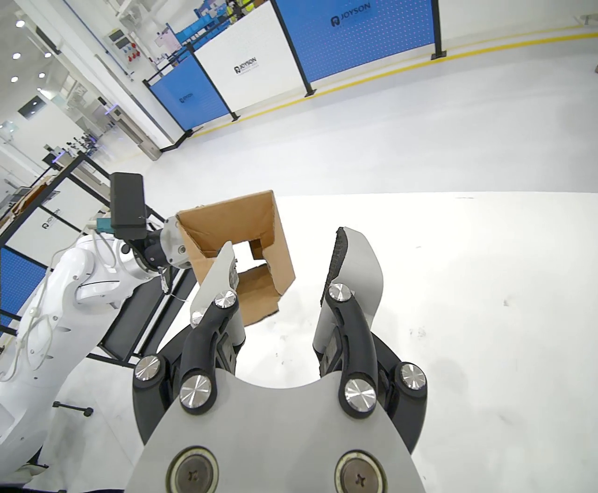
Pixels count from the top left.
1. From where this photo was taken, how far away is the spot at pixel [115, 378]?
5.3 ft.
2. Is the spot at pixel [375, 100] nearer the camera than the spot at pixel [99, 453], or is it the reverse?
The spot at pixel [99, 453].
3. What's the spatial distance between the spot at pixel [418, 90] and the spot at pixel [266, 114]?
6.9 ft.
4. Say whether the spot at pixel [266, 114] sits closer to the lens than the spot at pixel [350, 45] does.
No.
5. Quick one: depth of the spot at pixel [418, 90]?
6.0 ft.
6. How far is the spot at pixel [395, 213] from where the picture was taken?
1.7 ft.
